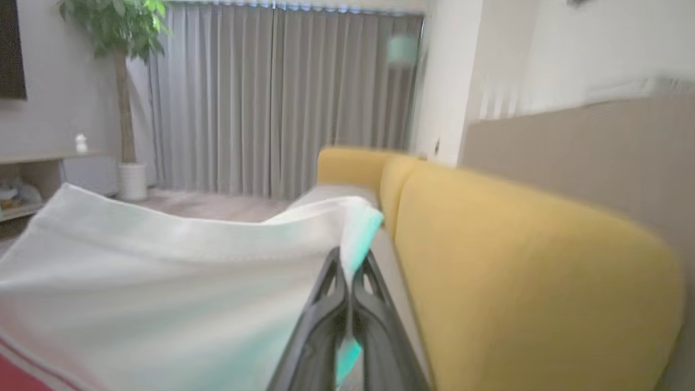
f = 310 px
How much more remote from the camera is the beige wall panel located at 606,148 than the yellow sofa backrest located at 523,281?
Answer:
about 23 cm
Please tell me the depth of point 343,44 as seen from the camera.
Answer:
about 353 cm
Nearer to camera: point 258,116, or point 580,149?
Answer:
point 580,149
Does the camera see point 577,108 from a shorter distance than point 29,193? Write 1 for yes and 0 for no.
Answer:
1
